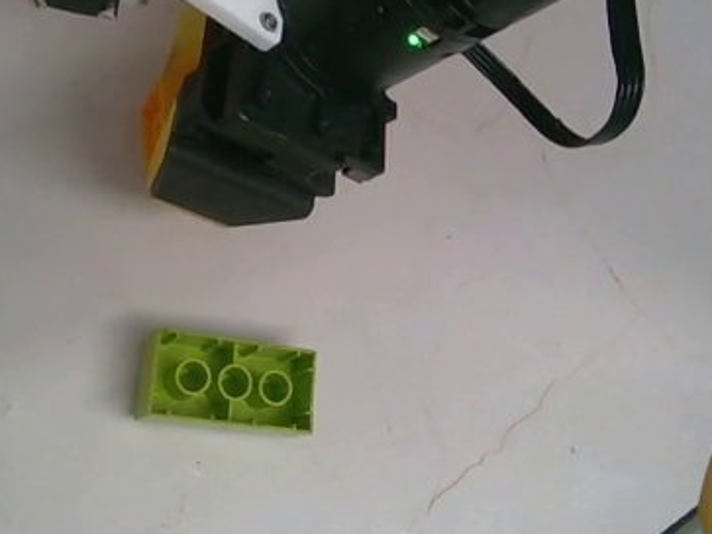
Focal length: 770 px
Prompt: camera to the light-green lego @ [230, 377] distance pls
I need it in m.
Response: approx. 0.292 m

Prompt: Depth reading at the point at [324, 436] in m?
Response: approx. 0.320 m

Prompt: Can you tell how far the point at [144, 79] is from the camera in m?
Response: approx. 0.320 m

